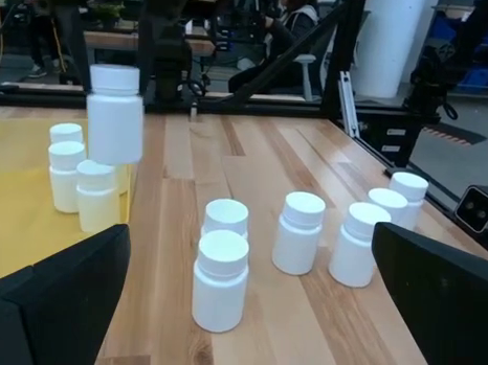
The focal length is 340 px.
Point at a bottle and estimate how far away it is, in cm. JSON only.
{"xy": [302, 217], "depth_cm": 29.1}
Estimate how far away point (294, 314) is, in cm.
27.9
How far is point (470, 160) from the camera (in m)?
2.647
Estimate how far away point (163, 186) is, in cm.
44.5
